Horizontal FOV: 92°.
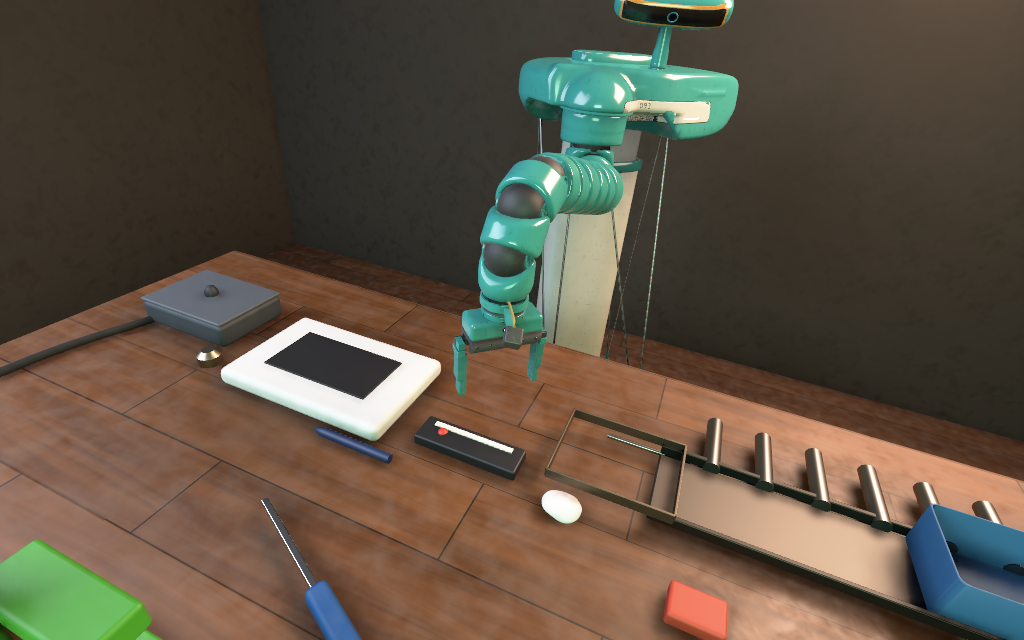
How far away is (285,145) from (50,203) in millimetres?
1217

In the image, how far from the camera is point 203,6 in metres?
2.334

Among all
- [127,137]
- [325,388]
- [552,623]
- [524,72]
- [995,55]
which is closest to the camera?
[552,623]

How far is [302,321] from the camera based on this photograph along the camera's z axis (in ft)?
3.439

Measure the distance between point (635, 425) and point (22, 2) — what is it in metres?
2.503

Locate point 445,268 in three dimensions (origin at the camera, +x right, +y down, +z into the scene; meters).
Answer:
(-0.386, -0.299, 2.893)

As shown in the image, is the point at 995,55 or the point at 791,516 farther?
the point at 995,55

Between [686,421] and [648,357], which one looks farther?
[648,357]

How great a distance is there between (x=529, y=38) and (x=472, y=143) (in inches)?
21.33

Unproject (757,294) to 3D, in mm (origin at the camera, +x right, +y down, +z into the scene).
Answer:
(1121, -116, 2275)

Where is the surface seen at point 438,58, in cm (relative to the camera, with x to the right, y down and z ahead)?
(-34.7, -123.5, 235.2)

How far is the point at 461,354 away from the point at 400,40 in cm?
221.7

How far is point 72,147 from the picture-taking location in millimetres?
2007

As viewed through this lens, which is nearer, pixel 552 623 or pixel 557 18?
pixel 552 623

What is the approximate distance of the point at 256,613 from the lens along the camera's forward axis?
1.898 feet

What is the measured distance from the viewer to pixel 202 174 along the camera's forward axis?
2.549m

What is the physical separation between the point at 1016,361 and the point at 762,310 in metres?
0.943

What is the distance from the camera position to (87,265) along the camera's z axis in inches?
85.43

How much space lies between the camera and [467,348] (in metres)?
1.073

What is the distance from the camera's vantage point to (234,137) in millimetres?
2661

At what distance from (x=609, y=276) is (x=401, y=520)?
119.8cm

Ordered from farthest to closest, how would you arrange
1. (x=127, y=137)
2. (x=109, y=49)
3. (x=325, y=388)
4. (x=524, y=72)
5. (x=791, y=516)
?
(x=127, y=137) > (x=109, y=49) > (x=524, y=72) > (x=325, y=388) > (x=791, y=516)

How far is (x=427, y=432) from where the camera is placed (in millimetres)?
821
